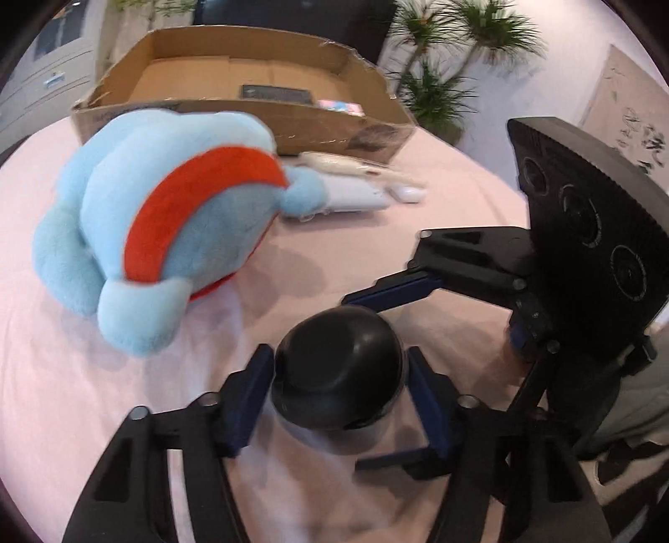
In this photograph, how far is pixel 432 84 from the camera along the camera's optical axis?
1.200 metres

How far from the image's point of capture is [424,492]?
0.104 meters

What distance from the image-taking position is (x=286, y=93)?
0.271 m

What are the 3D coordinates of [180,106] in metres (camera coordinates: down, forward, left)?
(-0.160, 0.161, 0.137)

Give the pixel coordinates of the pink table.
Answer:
(62,396)

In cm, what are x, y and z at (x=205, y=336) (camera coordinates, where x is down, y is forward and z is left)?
(3.0, 13.4, 7.4)

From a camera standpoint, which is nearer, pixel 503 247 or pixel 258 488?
pixel 258 488

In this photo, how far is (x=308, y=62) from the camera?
39.2 centimetres

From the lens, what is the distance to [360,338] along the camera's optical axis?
4.12 inches

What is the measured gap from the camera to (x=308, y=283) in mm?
171

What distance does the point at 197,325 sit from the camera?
0.137 metres

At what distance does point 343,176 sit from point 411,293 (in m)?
0.141

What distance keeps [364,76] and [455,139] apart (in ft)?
5.514

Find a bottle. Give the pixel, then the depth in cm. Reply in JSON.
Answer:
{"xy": [338, 376], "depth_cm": 9.9}

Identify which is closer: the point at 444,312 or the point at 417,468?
the point at 417,468

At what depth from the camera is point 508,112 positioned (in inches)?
50.61

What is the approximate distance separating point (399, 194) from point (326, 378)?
239 mm

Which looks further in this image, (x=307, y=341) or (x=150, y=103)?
(x=150, y=103)

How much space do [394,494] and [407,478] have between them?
0.039ft
